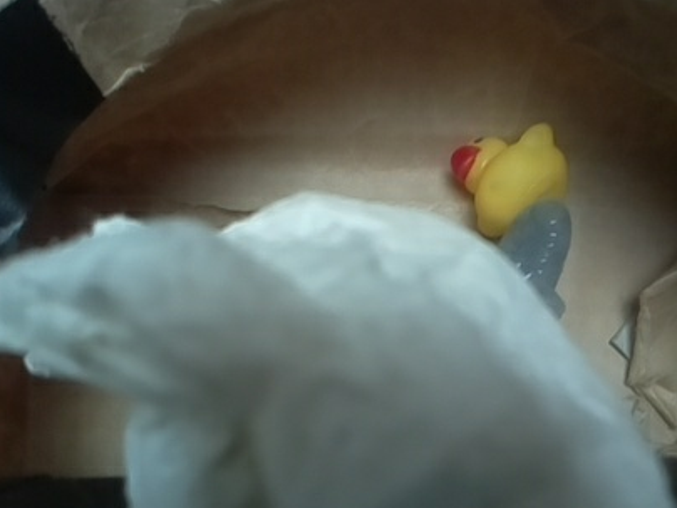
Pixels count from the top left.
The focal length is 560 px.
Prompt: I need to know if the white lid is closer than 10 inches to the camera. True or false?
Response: No white lid in view, so I can't say.

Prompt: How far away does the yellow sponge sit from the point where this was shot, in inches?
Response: I can't see the yellow sponge here.

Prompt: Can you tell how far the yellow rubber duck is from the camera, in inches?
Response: approximately 6.2 inches

